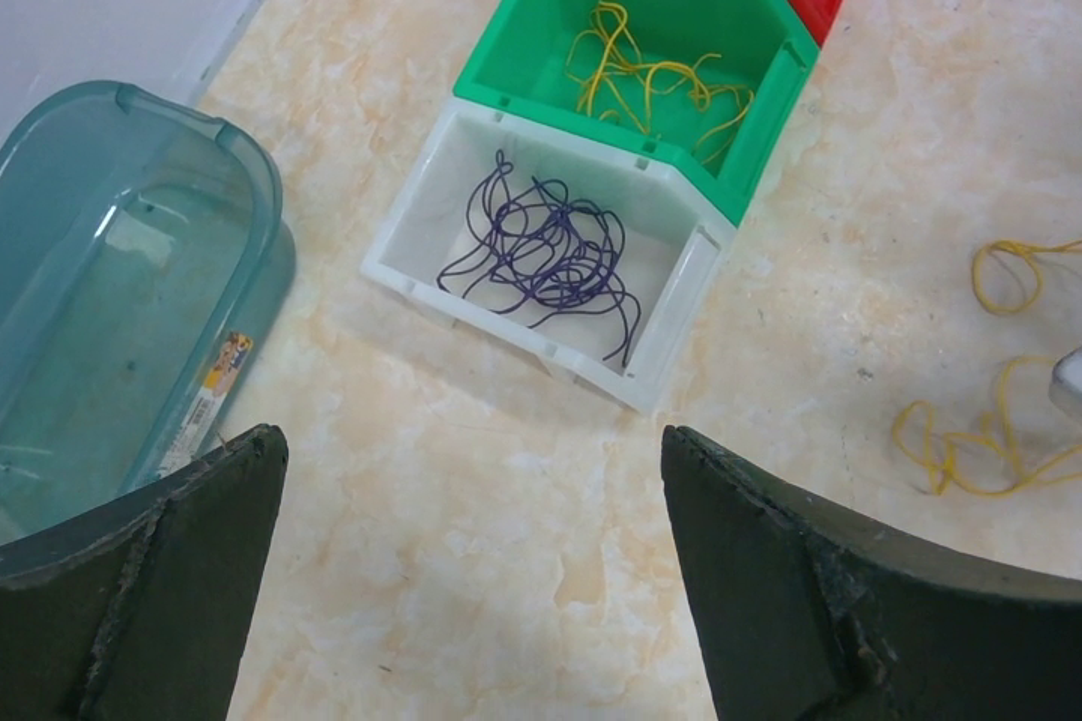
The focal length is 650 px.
How far away does the teal plastic tub located at (x=72, y=349) sit from the point where this was shot?
A. 521 mm
B. 952 mm
-> A
How wide is the white bin from the gripper's point of view?
A. 119 mm
B. 64 mm
C. 35 mm
D. 220 mm
-> A
Before I go further, how long is the white bin?
A. 182 mm
B. 643 mm
C. 342 mm
D. 97 mm
-> A
If I'm looking through this camera, how far away is the white bin?
A. 698 mm
B. 380 mm
C. 207 mm
-> B
